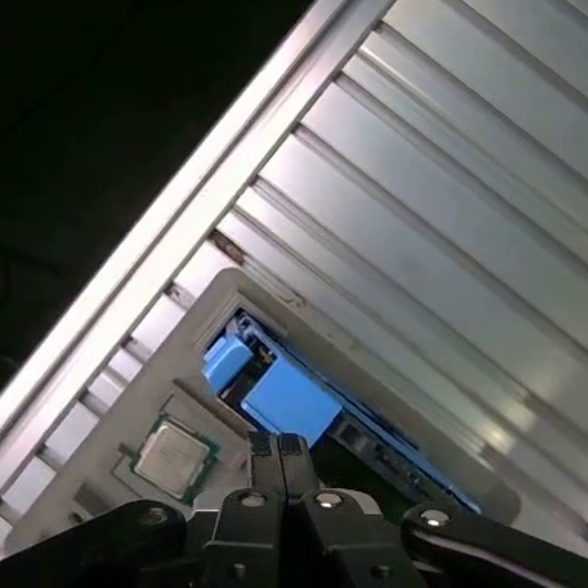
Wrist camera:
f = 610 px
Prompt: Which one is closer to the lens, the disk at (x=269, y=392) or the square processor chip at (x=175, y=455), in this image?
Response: disk

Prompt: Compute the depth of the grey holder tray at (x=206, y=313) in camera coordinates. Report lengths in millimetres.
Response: 343

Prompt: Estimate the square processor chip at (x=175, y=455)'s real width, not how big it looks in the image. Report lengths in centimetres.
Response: 3.8

